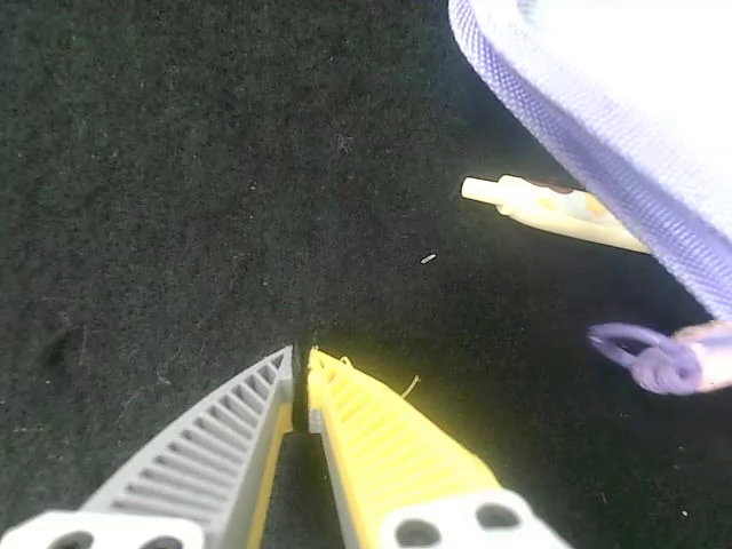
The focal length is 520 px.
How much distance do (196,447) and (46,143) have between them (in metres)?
0.11

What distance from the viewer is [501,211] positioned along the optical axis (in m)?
0.15

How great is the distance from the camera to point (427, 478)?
8.6cm

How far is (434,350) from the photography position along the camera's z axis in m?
0.15

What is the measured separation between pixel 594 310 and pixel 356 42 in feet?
0.35

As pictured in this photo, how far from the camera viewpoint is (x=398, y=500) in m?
0.08

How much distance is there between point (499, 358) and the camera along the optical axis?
0.15m

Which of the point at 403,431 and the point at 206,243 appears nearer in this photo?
the point at 403,431

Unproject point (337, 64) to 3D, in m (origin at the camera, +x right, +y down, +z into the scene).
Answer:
(-0.005, -0.061, 0.157)

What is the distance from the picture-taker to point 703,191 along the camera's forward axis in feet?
0.35

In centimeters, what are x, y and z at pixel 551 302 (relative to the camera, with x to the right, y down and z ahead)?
(5.7, 1.0, 14.9)

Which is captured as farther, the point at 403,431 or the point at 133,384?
the point at 133,384

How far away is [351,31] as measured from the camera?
15.8 centimetres

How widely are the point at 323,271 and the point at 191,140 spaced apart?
0.180 feet

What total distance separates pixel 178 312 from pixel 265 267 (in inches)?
1.07

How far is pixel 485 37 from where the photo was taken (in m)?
0.13

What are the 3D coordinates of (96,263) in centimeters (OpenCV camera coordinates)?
(-7.2, -0.1, 14.7)

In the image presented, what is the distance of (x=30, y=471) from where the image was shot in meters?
0.14

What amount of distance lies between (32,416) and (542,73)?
6.21 inches

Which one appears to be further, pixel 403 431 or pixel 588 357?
pixel 588 357

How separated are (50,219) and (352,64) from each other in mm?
98
